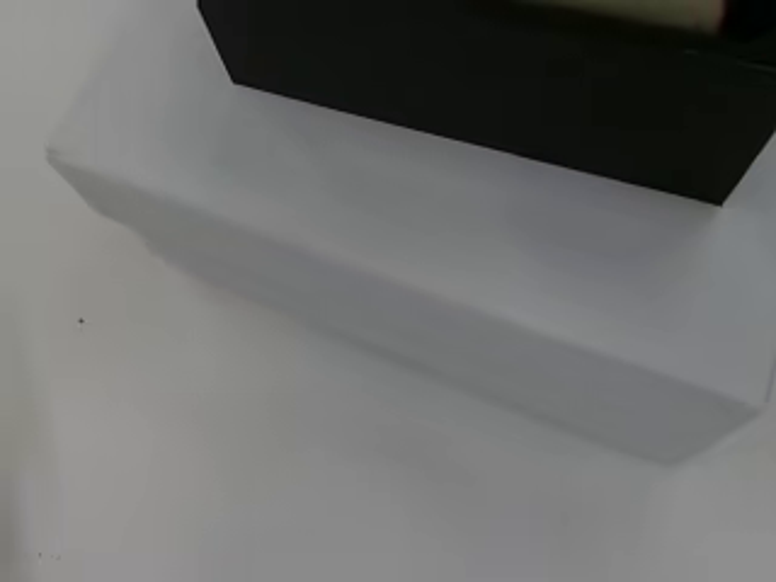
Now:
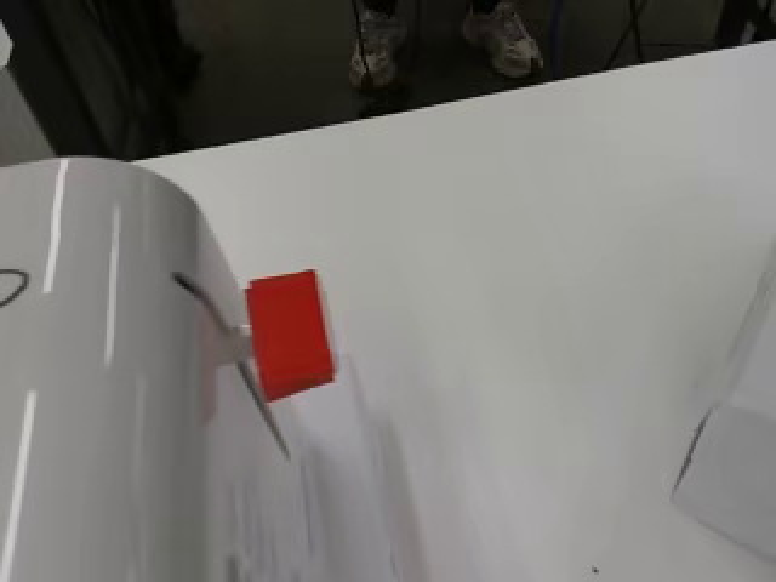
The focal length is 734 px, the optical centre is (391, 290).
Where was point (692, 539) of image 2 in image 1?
[159, 279]
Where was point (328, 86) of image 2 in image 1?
out of view
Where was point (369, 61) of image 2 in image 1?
out of view
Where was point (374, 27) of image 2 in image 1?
out of view
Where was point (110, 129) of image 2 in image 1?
out of view
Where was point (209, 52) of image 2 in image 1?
out of view
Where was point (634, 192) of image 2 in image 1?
out of view
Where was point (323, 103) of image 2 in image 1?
out of view
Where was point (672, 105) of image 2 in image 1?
out of view
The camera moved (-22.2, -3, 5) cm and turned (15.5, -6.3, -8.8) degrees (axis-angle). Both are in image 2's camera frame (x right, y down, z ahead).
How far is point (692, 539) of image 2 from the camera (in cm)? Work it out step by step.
Match in image 1: (159, 279)
Lens distortion: small
With the camera's turn undone = (159, 279) rotated by (-15.5, 6.3, 8.8) degrees = (229, 449)
Parallax in x = 229 - 692 = -463 px
Pixels from centre = 229 - 391 = -162 px
Depth = (focal length * move right - pixels from centre * move ahead) / parallax = (734 * (-22.2) - (-162) * 5) / (-463) = (-16294.8 - (-810)) / (-463) = -15484.8 / (-463) = 33.4 cm
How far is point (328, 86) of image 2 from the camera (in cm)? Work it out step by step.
Match in image 1: out of view, so can't triangulate
Estimated depth: about 186.0 cm
